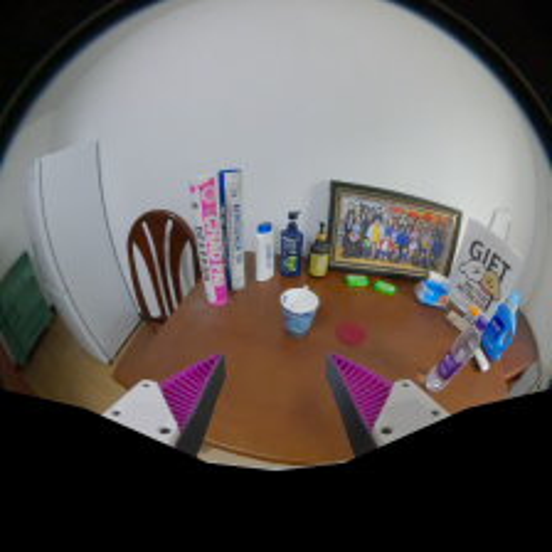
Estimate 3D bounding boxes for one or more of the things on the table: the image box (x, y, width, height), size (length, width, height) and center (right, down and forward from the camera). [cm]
blue white cup: [281, 286, 39, 52]; [9.7, 9.2, 10.9]; [6.3, 10.3, 55.1] cm

